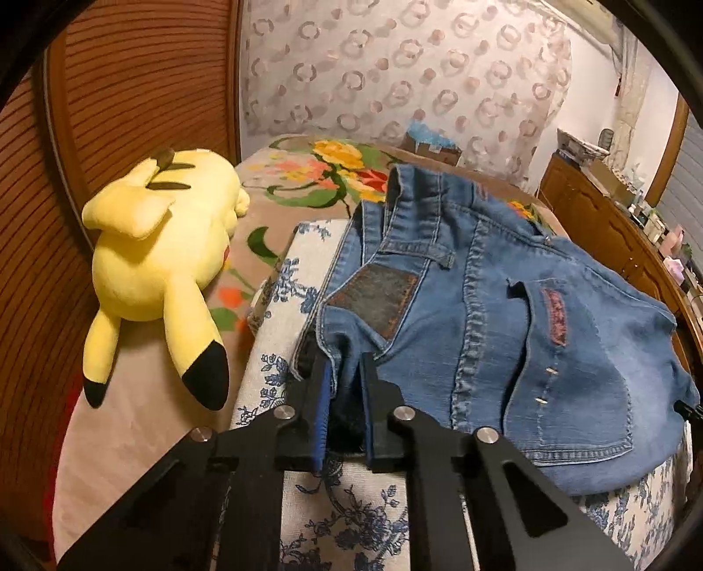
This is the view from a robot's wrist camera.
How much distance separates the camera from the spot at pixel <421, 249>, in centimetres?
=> Estimated at 19.5 cm.
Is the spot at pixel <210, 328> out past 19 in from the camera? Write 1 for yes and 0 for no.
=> 0
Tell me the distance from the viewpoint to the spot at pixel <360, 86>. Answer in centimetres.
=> Estimated at 134.6 cm.
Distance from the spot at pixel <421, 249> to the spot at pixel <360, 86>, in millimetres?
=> Roughly 1719 mm in a straight line.
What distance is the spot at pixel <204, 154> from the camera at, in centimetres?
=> Close to 44.8 cm.
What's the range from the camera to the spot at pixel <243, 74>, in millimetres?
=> Roughly 1277 mm.
